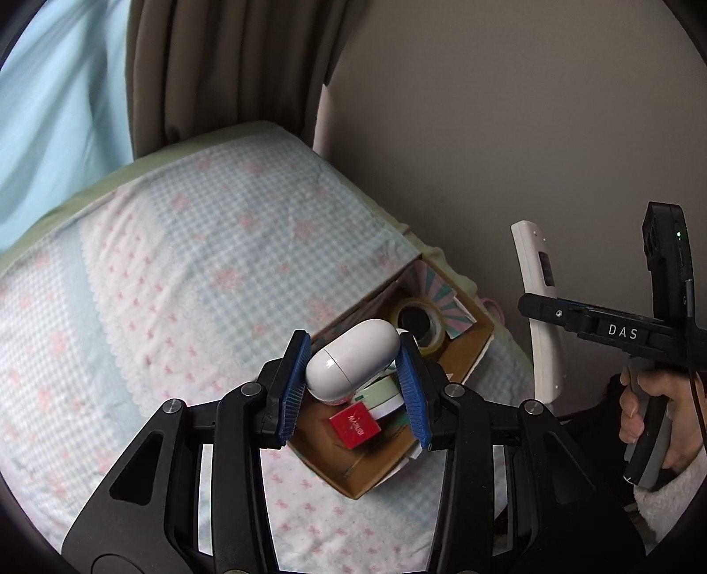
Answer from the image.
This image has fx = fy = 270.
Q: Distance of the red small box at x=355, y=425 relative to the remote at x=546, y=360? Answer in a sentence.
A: As the crow flies, the remote at x=546, y=360 to the red small box at x=355, y=425 is 7.6 in.
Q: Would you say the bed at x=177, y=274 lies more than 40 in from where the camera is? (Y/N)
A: N
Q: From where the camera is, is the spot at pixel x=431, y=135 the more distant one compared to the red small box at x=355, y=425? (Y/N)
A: Y
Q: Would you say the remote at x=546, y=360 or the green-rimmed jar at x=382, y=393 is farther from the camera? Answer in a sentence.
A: Comparing how far the remote at x=546, y=360 and the green-rimmed jar at x=382, y=393 are from the camera, the farther is the green-rimmed jar.
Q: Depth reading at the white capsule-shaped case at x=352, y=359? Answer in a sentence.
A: Seen from the camera, the white capsule-shaped case at x=352, y=359 lies at a depth of 4.0 in.
